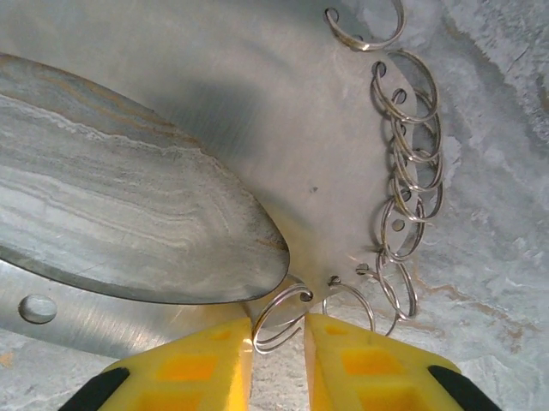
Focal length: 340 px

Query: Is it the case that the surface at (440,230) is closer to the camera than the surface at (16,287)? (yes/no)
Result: No.
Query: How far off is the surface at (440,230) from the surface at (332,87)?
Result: About 0.062 metres.
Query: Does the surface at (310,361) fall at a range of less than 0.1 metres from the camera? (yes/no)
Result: Yes.
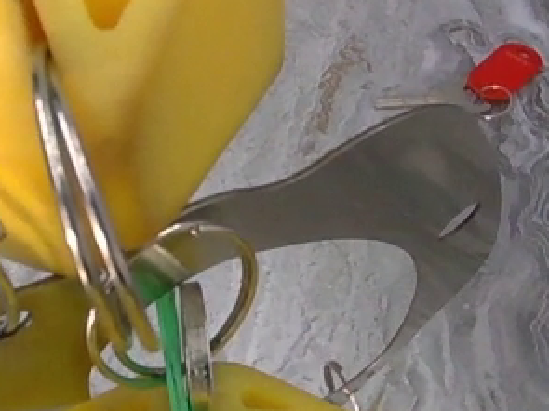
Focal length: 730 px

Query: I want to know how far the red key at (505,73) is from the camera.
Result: About 0.358 metres.
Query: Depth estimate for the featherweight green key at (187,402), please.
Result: About 0.080 metres.
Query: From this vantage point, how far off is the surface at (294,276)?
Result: About 0.292 metres.
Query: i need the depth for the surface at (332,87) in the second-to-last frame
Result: About 0.096 metres.
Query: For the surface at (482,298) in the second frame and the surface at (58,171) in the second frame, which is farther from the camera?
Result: The surface at (482,298) in the second frame.
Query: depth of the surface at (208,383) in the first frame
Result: About 0.060 metres.
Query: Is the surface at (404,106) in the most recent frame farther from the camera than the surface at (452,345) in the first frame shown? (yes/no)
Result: Yes.
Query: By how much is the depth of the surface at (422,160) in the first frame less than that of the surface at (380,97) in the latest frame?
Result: 0.247 metres.
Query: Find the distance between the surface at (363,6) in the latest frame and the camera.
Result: About 0.396 metres.
